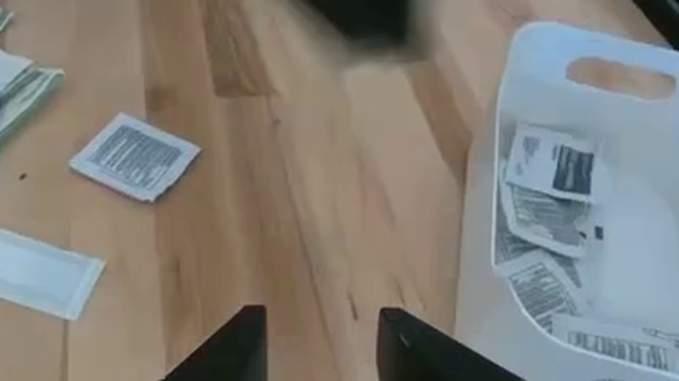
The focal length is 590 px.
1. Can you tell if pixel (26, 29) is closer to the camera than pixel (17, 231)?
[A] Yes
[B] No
B
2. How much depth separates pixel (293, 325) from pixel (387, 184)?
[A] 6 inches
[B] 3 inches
B
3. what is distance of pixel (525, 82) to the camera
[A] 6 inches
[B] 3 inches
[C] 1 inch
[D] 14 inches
D
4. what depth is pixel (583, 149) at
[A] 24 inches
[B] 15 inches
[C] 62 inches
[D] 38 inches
B
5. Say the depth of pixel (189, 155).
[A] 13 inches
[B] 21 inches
A
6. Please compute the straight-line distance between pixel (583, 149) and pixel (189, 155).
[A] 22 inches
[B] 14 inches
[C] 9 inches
C
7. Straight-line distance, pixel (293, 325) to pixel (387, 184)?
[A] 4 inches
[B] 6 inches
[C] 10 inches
A
